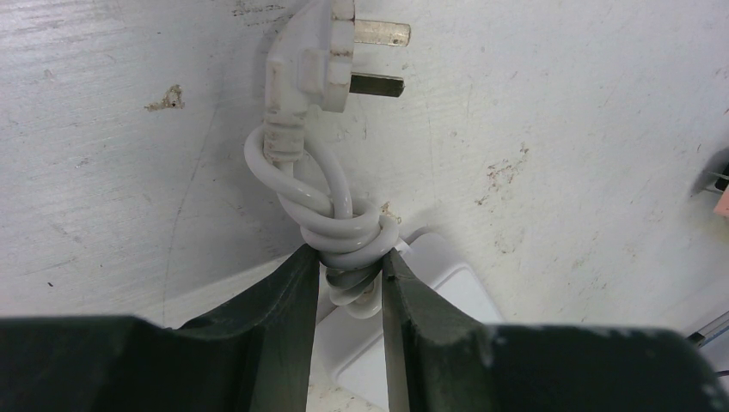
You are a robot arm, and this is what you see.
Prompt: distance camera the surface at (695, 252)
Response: Close to 35.7 cm.

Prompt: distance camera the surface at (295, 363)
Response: Close to 9.3 cm.

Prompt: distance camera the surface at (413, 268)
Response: Close to 16.4 cm.

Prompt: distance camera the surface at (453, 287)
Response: Close to 15.9 cm.

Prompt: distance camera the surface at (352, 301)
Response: Close to 14.5 cm.

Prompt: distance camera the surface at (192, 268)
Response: Close to 13.9 cm.

